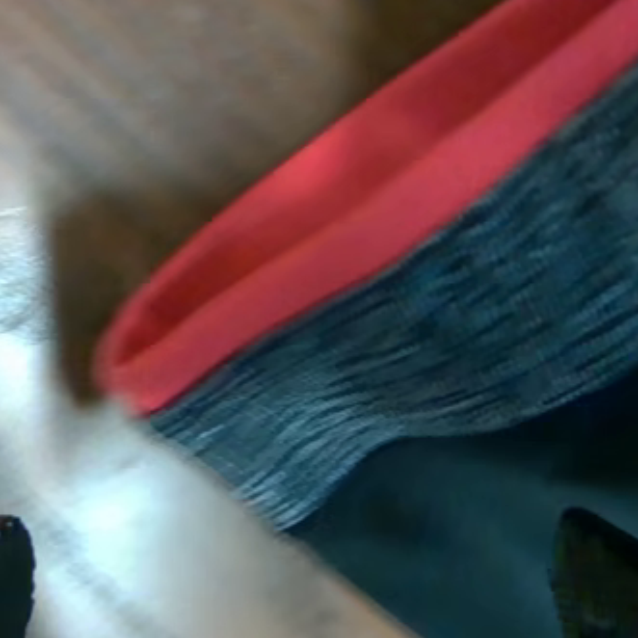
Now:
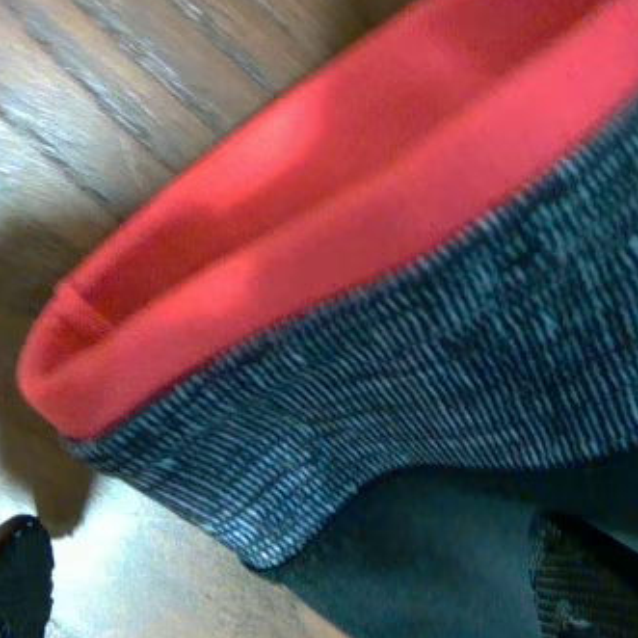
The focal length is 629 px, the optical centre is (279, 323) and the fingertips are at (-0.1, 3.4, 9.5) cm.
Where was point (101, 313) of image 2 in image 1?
[161, 319]
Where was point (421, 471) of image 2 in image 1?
[406, 440]
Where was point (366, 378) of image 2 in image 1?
[354, 361]
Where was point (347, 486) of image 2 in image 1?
[348, 454]
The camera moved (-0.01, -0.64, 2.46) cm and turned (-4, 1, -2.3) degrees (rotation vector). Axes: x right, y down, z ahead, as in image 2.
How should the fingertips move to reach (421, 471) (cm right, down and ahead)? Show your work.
Same point in image 1: (406, 440)
Lens distortion: small
Corrected for the turn = (406, 440) rotated by (4, -1, 2.3) degrees = (389, 399)
Parallax in y = 399 - 471 = -72 px
Pixels from centre = 399 - 323 = 76 px
Depth = (focal length * move down - pixels from centre * move ahead) / parallax = (629 * (-0.64) - 76 * 2.46) / (-72) = (-402.56 - 186.96) / (-72) = -589.52 / (-72) = 8.2 cm
Right of the camera = (x - centre x) * depth / focal length = (421 - 279) * 8.2 / 629 = 1.9 cm
Down from the camera = (y - centre y) * depth / focal length = (471 - 323) * 8.2 / 629 = 1.9 cm
From the fingertips = (right, down, depth) - fingertips = (1.9, 1.9, 8.2) - (-0.1, 3.4, 9.5) = (2.0, -1.5, -1.3) cm
Between the fingers? no
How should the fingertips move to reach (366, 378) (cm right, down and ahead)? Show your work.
Same point in image 1: (354, 361)
Lens distortion: small
Corrected for the turn = (354, 361) rotated by (4, -1, 2.3) degrees = (342, 320)
Parallax in y = 320 - 378 = -58 px
Pixels from centre = 320 - 323 = -3 px
Depth = (focal length * move down - pixels from centre * move ahead) / parallax = (629 * (-0.64) - (-3) * 2.46) / (-58) = (-402.56 - (-7.38)) / (-58) = -395.18 / (-58) = 6.8 cm
Right of the camera = (x - centre x) * depth / focal length = (366 - 279) * 6.8 / 629 = 0.9 cm
Down from the camera = (y - centre y) * depth / focal length = (378 - 323) * 6.8 / 629 = 0.6 cm
From the fingertips = (right, down, depth) - fingertips = (0.9, 0.6, 6.8) - (-0.1, 3.4, 9.5) = (1.0, -2.8, -2.7) cm
Between the fingers? no
